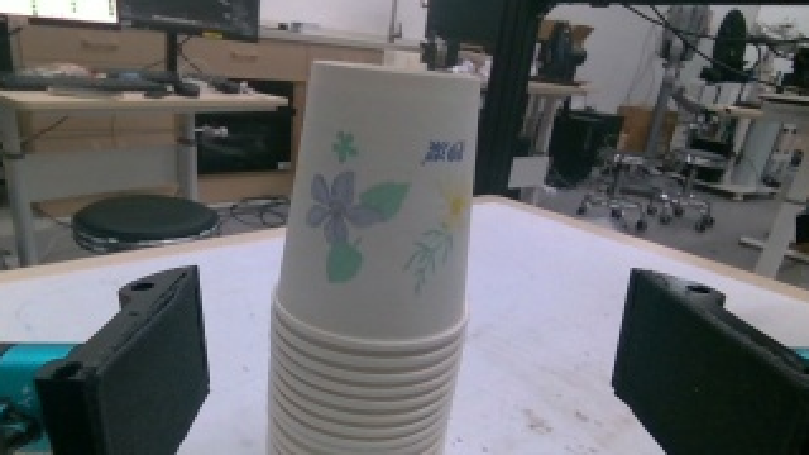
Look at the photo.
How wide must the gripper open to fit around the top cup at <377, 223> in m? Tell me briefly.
I'd estimate 0.055 m.
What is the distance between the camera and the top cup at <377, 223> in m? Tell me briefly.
That's 0.161 m.
